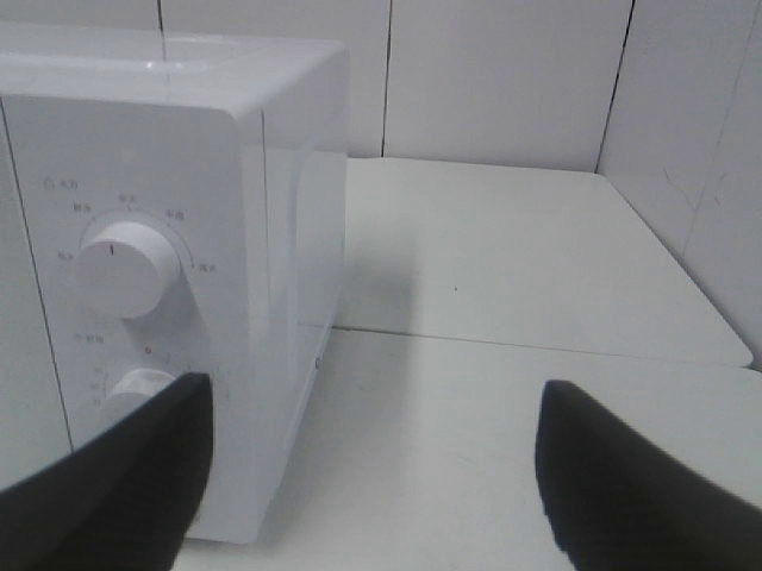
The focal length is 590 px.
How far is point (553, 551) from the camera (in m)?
0.344
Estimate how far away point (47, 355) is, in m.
0.279
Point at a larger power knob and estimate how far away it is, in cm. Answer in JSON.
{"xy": [127, 267], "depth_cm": 23.7}
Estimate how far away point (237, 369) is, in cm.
27.3
